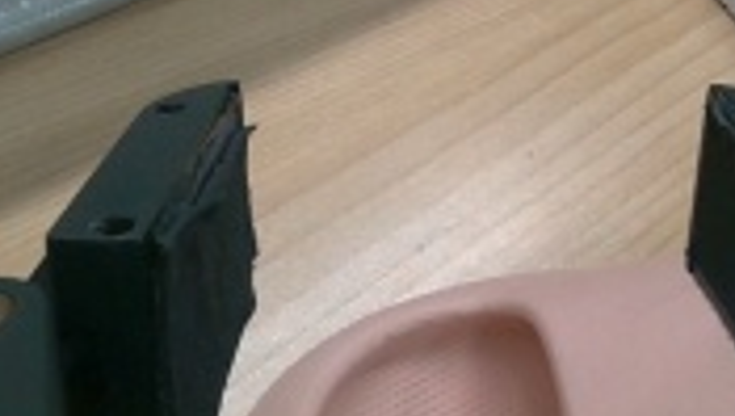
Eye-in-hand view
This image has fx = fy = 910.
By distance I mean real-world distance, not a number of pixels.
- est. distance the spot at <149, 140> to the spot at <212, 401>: 0.03 m.
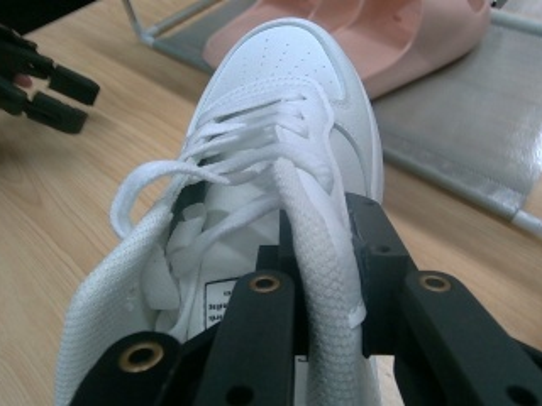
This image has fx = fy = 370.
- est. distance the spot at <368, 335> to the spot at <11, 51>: 0.38 m.
